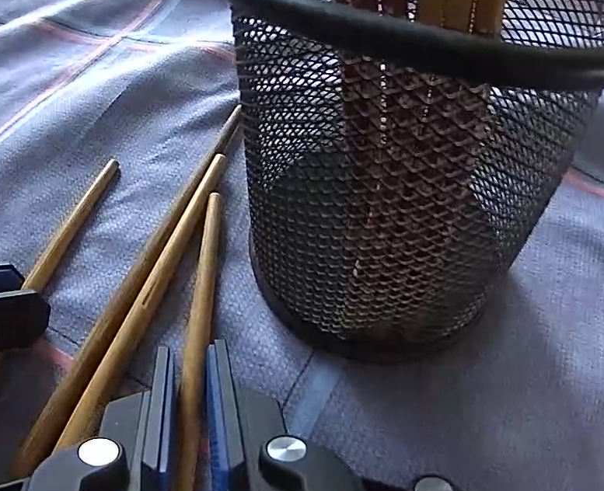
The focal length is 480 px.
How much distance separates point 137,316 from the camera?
127mm

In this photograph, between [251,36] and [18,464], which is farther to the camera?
[18,464]

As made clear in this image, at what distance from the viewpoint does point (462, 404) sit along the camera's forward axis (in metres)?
0.12

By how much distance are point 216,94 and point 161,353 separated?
11.9 centimetres

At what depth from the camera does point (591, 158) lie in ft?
0.58

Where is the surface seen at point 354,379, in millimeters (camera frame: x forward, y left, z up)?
(124, -15, -35)

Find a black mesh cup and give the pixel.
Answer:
(402,188)

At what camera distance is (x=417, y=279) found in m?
0.10

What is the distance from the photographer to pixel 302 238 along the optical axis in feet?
0.34

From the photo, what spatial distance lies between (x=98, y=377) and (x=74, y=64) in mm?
171

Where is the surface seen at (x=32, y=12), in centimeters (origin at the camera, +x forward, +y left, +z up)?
(24.5, 16.6, 15.4)

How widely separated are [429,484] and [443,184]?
2.01 inches

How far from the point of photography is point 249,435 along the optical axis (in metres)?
0.09

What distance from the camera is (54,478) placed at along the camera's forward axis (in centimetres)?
6.4

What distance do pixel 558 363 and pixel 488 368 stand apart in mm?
25

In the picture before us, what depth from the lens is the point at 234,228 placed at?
152 millimetres

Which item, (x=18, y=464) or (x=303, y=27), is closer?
(x=303, y=27)

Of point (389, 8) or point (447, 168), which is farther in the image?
point (389, 8)
